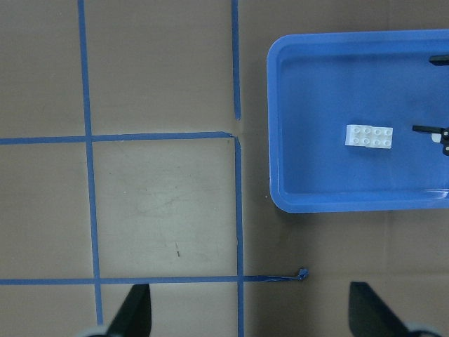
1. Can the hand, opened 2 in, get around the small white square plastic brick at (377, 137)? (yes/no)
yes
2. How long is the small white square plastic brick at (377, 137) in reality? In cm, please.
6.9
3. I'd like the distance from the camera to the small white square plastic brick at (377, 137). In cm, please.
49.7
